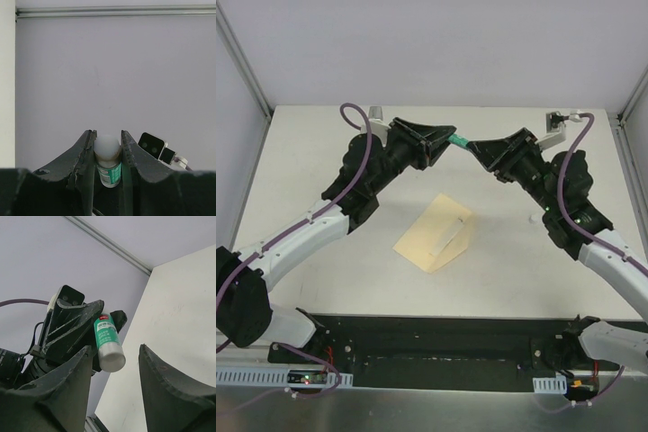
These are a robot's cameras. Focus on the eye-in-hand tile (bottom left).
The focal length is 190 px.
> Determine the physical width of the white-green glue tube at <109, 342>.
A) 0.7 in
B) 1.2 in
A) 0.7 in
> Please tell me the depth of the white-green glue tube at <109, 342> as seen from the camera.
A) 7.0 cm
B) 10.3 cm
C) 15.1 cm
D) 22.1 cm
C) 15.1 cm
